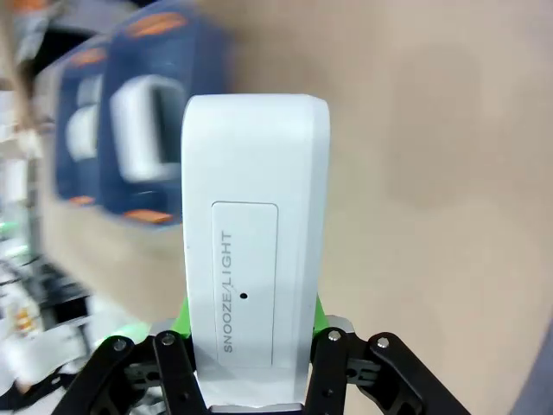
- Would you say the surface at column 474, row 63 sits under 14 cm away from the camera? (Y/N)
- N
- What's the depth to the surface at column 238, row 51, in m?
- around 0.358 m
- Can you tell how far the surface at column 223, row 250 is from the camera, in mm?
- around 103 mm
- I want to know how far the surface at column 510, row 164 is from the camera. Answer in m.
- around 0.236 m
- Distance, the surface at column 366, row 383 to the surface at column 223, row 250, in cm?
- around 7.0 cm
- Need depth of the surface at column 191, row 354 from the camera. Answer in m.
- around 0.113 m
